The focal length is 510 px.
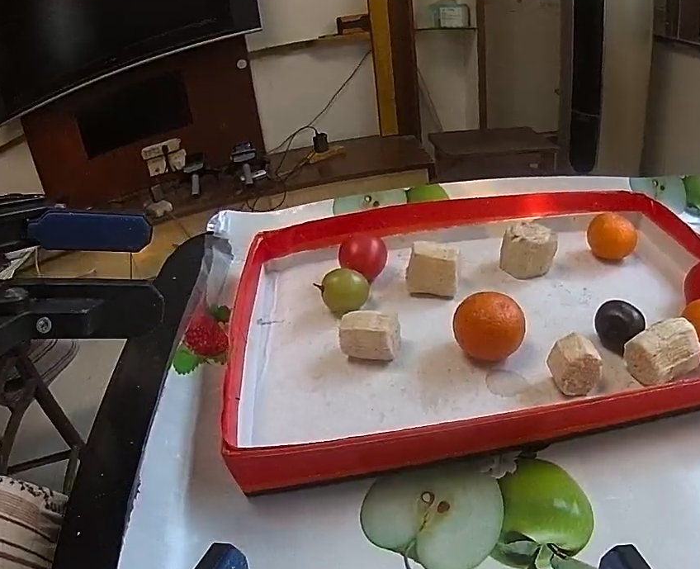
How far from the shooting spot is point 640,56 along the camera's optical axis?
160.7cm

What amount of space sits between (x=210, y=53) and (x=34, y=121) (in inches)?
34.18

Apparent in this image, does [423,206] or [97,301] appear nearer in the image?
[97,301]

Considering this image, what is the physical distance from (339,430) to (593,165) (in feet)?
6.43

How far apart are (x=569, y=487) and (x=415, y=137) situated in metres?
2.08

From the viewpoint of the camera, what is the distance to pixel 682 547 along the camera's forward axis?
0.14 metres

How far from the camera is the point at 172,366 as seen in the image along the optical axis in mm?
250

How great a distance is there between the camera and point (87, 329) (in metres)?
0.14

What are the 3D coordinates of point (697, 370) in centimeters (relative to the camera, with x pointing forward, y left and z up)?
(22.2, -18.3, -3.6)

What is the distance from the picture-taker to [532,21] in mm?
1929

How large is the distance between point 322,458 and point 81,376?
5.663 feet

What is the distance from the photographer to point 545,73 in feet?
6.59

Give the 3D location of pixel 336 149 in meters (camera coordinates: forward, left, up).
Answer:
(2.029, 0.065, 0.556)

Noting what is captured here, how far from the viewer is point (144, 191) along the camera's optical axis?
2.11 metres

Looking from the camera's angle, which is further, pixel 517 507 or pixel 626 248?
pixel 626 248

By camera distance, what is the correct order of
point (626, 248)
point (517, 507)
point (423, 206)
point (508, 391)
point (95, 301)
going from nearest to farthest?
point (95, 301)
point (517, 507)
point (508, 391)
point (626, 248)
point (423, 206)

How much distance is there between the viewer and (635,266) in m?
0.31

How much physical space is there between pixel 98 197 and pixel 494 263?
89.97 inches

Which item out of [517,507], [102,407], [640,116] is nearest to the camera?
[517,507]

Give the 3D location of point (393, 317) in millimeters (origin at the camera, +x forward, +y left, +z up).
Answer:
(260, -22, -17)

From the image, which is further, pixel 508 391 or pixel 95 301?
pixel 508 391

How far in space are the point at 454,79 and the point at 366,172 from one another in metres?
0.63

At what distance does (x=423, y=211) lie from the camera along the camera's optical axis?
0.36m
